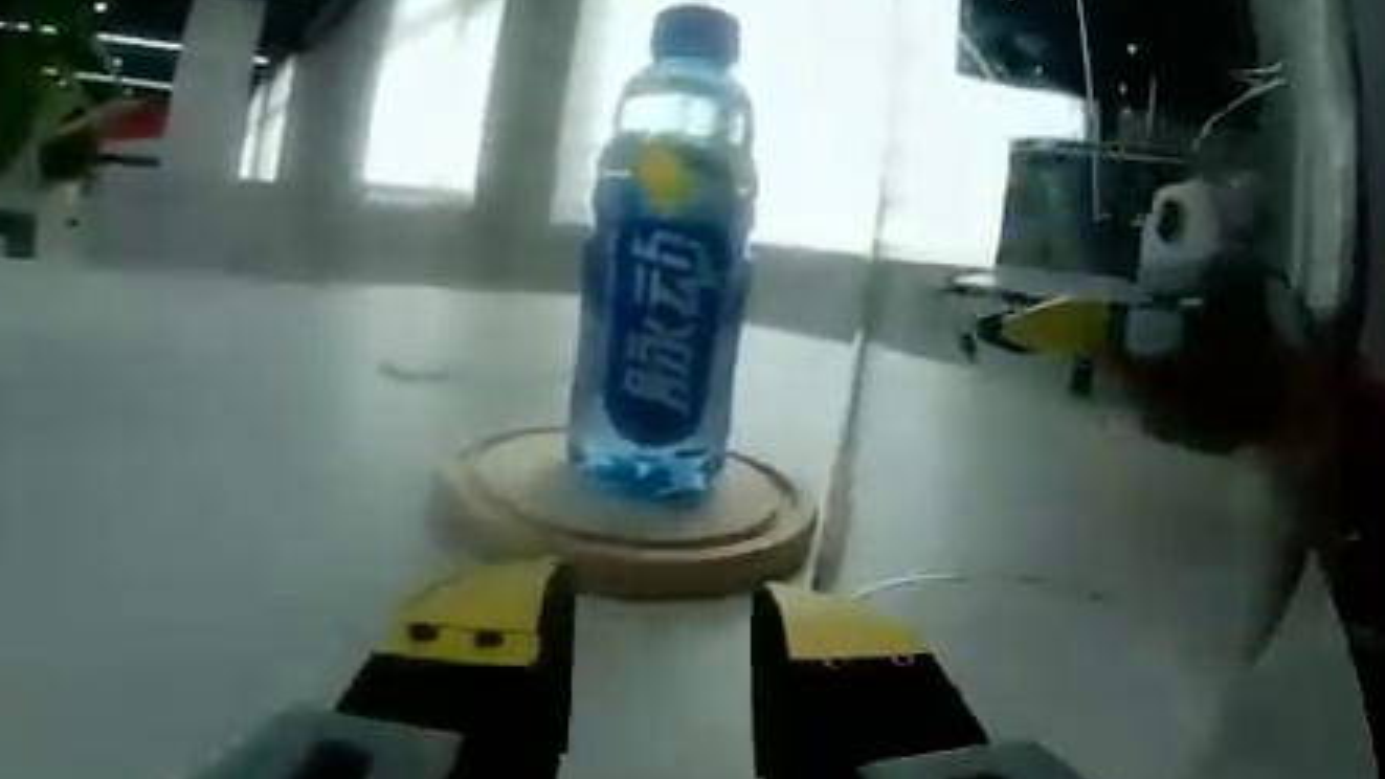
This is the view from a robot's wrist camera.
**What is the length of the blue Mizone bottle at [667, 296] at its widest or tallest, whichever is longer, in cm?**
Best guess, 20.7 cm.

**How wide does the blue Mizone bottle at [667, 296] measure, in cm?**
Probably around 6.5 cm.

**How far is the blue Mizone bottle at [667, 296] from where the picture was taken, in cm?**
Close to 26.0 cm.

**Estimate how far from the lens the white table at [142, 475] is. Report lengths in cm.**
It's about 21.6 cm away.

